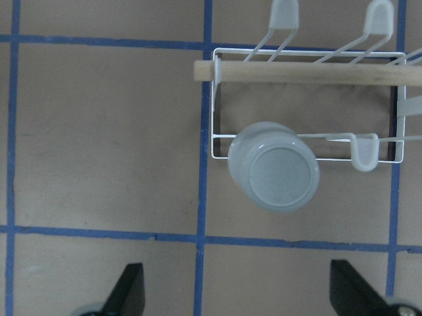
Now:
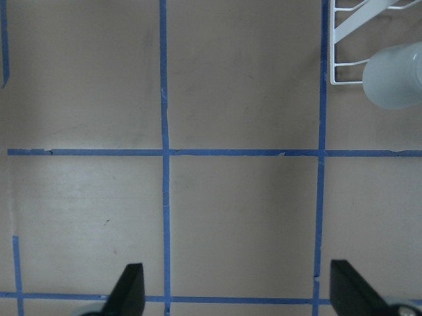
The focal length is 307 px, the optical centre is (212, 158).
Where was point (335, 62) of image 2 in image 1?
[216, 132]
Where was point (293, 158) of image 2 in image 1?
[166, 245]
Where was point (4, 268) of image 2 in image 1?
out of view
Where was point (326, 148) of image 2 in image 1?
[206, 233]
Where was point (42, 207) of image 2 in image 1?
out of view
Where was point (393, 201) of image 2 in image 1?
[287, 302]
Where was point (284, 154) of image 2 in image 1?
[155, 238]
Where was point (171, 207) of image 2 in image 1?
[15, 297]
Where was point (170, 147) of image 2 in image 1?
[16, 224]
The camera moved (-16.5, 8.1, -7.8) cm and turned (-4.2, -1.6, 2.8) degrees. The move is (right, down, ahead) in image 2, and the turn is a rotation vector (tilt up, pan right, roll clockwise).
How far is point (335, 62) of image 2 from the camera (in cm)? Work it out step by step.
Match in image 1: (216, 132)
Lens distortion: small
Corrected for the turn = (216, 132) rotated by (4.2, 1.6, -2.8) degrees = (223, 109)
Shift in x = 223 - 335 = -112 px
Pixels from centre = 223 - 212 = 11 px
Depth = (focal length * move right - pixels from centre * move ahead) / shift = (307 * (-16.5) - 11 * (-7.8)) / (-112) = (-5065.5 - (-85.8)) / (-112) = -4979.7 / (-112) = 44.5 cm
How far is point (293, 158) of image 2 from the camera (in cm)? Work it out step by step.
Match in image 1: (166, 245)
Lens distortion: small
Corrected for the turn = (166, 245) rotated by (4.2, 1.6, -2.8) degrees = (179, 223)
Shift in x = 179 - 293 = -114 px
Pixels from centre = 179 - 212 = -33 px
Depth = (focal length * move right - pixels from centre * move ahead) / shift = (307 * (-16.5) - (-33) * (-7.8)) / (-114) = (-5065.5 - 257.4) / (-114) = -5322.9 / (-114) = 46.7 cm
